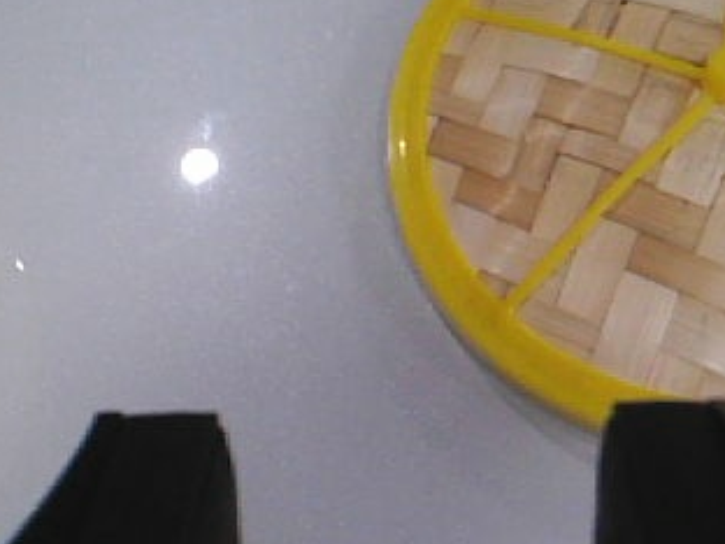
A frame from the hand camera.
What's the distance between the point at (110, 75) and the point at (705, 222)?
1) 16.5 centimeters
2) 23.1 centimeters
2) 23.1 centimeters
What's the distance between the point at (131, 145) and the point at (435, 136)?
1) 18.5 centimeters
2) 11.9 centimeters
2) 11.9 centimeters
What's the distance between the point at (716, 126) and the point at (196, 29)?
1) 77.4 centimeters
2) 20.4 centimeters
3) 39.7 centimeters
2) 20.4 centimeters
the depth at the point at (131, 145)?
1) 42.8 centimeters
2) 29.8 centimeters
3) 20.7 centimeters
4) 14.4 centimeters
1) 42.8 centimeters
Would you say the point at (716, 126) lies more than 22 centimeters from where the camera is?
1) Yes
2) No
1) Yes
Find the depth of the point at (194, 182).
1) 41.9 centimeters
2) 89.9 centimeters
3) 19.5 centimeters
1) 41.9 centimeters
